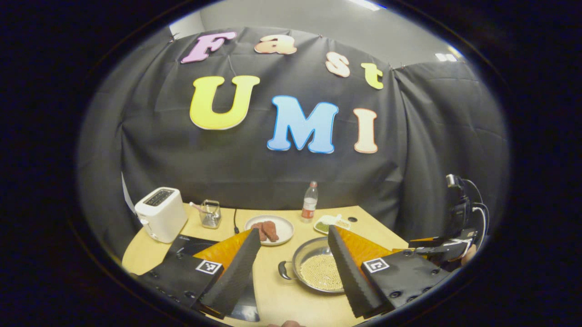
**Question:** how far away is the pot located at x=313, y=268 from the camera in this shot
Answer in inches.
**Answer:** 14.1 inches.

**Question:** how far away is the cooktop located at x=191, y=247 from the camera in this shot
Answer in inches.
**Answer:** 12.8 inches.

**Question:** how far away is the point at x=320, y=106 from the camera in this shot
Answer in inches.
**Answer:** 27.5 inches.

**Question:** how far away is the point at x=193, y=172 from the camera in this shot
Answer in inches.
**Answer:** 25.1 inches.

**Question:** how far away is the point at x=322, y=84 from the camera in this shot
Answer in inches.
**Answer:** 26.8 inches.

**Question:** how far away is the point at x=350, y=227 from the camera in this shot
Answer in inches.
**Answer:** 24.5 inches.

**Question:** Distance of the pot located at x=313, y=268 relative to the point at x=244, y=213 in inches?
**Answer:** 18.5 inches.

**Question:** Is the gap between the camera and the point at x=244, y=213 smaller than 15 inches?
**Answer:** Nope.

